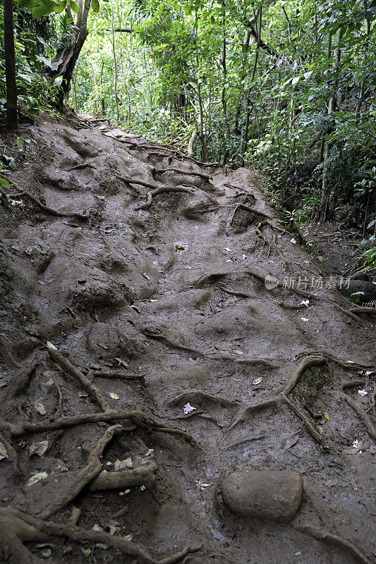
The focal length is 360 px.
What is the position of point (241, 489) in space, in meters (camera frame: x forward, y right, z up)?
(2.36, 0.35, -1.34)

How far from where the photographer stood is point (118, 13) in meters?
13.9

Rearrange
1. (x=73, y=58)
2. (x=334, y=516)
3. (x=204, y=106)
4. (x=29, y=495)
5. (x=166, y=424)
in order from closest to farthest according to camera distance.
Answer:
(x=29, y=495), (x=334, y=516), (x=166, y=424), (x=73, y=58), (x=204, y=106)

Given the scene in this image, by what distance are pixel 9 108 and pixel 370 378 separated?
20.0ft

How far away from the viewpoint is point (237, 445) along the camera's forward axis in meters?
2.98

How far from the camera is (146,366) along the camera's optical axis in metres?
3.58

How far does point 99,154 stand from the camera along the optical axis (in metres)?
7.29

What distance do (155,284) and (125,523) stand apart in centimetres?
351

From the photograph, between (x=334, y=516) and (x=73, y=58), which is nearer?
(x=334, y=516)

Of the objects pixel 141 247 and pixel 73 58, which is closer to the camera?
pixel 141 247

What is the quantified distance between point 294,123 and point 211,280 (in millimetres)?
5594

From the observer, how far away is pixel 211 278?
533 centimetres

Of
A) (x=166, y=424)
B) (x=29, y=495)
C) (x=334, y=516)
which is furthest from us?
(x=166, y=424)

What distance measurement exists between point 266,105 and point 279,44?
5.87 ft

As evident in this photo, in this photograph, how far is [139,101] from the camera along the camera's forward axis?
15.1 metres

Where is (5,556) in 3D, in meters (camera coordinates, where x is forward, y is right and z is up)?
(1.50, -0.75, -1.13)

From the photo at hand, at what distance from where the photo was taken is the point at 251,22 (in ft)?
30.3

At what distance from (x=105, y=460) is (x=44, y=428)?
0.44 m

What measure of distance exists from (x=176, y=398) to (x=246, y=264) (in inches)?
128

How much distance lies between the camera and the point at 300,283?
18.1 ft

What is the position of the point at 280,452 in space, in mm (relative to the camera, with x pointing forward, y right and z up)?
(2941, 747, -1383)

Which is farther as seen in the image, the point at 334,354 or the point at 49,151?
the point at 49,151

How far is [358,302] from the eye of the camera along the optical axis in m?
5.52
